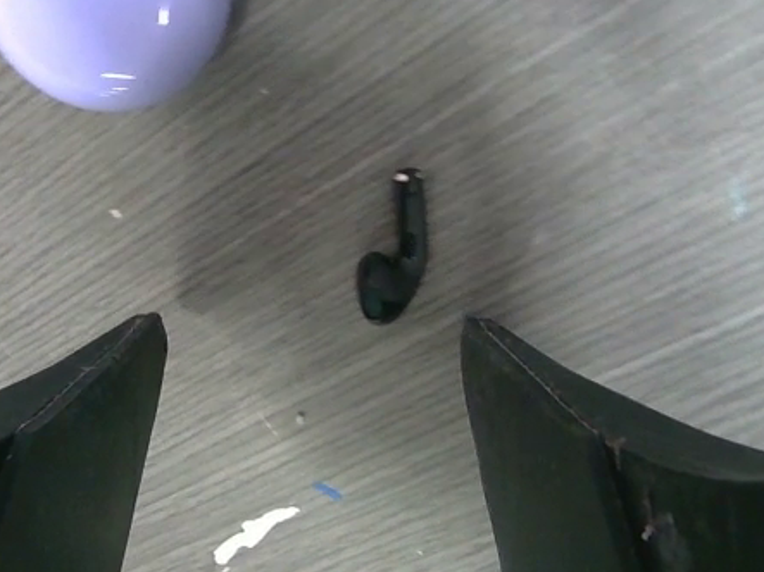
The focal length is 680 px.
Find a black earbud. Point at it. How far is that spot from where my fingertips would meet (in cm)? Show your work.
Where the fingertips would meet: at (310, 332), depth ≈ 14.9 cm
Black earbud: at (388, 281), depth ≈ 14.6 cm
Ahead = object depth - fingertip depth = 14.6 - 14.9 = -0.3 cm
Right of the fingertips ≈ 1.7 cm
Down from the fingertips ≈ -1.1 cm
Distance = √(ahead² + right² + down²) = √((-0.3)² + 1.7² + (-1.1)²) = 2.0 cm
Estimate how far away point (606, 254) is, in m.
0.141
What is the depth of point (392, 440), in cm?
16.4
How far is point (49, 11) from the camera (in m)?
0.123
